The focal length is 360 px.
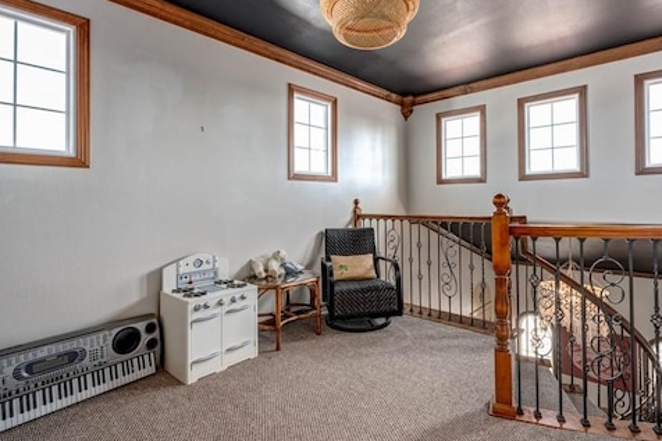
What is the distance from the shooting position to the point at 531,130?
14.0 ft

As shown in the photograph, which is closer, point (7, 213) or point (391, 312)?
point (7, 213)

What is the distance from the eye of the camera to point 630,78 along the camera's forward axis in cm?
349

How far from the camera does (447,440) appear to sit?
6.15 ft

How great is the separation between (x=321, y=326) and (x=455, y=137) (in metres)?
3.26

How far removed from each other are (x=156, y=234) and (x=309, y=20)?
224 centimetres

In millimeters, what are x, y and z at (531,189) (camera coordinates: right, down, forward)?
(2532, -390, 4281)

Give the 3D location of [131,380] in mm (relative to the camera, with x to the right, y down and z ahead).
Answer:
(-1363, 1093, 2640)

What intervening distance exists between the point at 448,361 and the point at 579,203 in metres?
2.62

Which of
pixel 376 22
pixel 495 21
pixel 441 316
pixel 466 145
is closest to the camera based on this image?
pixel 376 22

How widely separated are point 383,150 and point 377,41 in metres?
2.92

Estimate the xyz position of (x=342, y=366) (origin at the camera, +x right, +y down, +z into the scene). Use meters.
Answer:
(0.10, 1.09, 2.76)

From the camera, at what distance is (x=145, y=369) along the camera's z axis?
2720 mm

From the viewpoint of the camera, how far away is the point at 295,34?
3365mm

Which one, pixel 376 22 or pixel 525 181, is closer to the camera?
pixel 376 22

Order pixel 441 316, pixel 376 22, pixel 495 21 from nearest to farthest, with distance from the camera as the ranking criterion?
1. pixel 376 22
2. pixel 495 21
3. pixel 441 316

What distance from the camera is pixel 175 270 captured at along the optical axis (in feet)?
9.76

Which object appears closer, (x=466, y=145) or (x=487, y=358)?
(x=487, y=358)

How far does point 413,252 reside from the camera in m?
5.35

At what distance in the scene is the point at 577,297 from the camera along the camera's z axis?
12.7ft

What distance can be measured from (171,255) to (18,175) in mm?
1096

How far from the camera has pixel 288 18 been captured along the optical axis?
3.07m

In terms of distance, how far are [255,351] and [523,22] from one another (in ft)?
12.2
